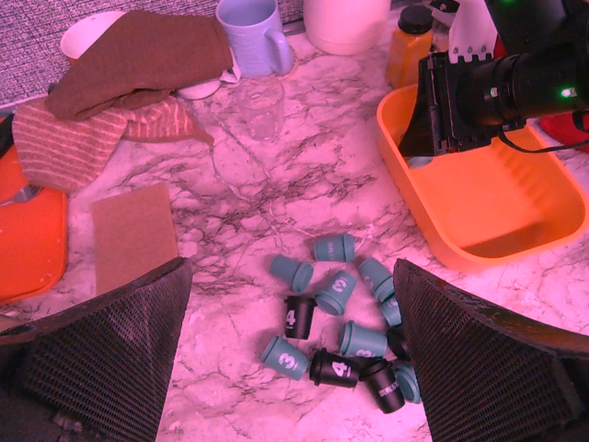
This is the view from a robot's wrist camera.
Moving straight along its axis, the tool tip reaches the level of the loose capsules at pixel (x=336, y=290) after 0.103 m.
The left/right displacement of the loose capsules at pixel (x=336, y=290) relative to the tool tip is 0.050 m to the right.
